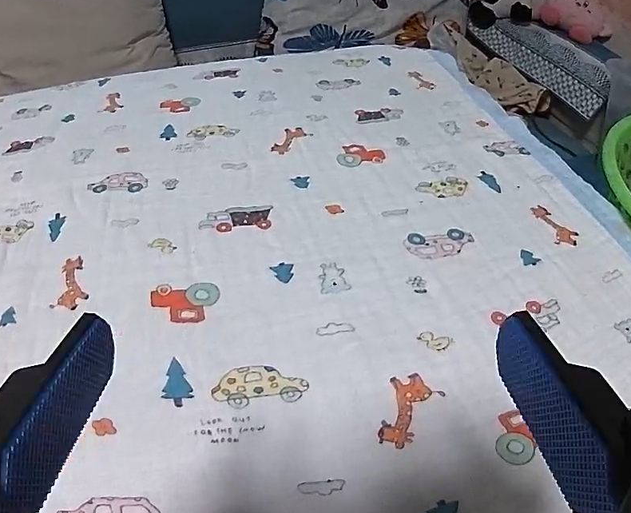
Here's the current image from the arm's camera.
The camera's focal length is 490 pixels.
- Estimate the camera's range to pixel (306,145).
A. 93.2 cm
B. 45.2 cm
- B. 45.2 cm
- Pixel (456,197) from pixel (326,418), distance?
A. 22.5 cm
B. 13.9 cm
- A. 22.5 cm
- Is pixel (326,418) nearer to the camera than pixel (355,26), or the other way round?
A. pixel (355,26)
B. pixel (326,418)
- B. pixel (326,418)
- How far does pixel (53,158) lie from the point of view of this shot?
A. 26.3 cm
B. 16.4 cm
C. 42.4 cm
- C. 42.4 cm
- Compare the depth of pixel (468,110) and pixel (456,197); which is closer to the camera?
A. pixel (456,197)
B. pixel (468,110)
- A. pixel (456,197)
